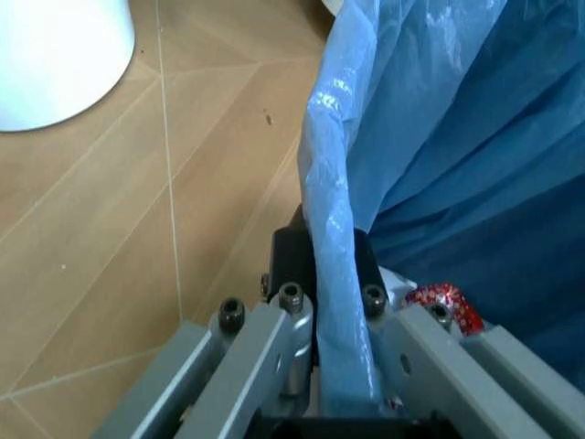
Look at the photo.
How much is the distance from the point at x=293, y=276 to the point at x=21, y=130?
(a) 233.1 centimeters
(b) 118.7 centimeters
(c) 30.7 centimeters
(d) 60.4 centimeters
(d)

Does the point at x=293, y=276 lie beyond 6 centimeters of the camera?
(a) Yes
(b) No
(a)

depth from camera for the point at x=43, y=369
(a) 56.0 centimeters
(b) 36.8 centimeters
(b)

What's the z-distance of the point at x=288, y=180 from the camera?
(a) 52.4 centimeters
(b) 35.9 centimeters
(a)

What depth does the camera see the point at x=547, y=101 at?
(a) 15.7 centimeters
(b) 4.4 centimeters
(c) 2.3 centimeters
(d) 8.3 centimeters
(a)

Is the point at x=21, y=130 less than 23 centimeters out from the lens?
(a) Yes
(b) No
(b)

